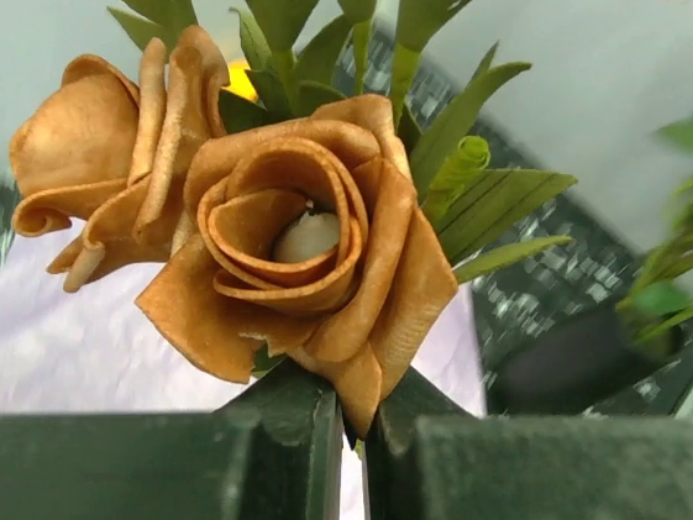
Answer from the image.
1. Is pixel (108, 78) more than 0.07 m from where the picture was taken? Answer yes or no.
yes
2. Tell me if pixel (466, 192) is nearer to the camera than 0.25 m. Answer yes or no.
yes
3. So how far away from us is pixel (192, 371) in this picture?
0.555 m
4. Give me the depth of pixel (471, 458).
0.032 m
